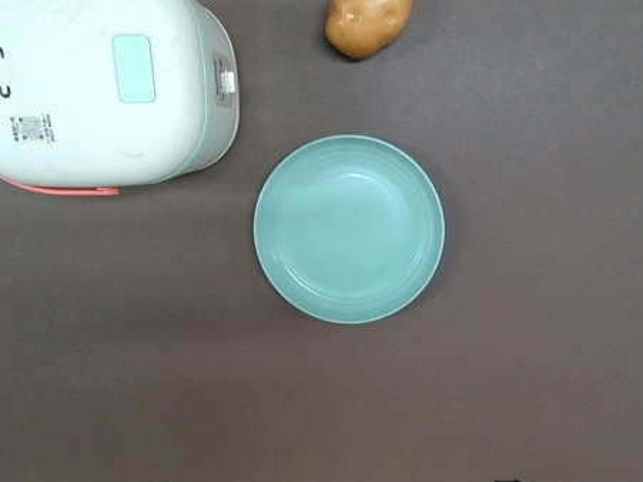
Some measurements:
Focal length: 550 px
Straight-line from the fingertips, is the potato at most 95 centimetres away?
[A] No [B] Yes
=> [B] Yes
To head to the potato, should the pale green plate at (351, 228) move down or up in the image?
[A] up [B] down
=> [A] up
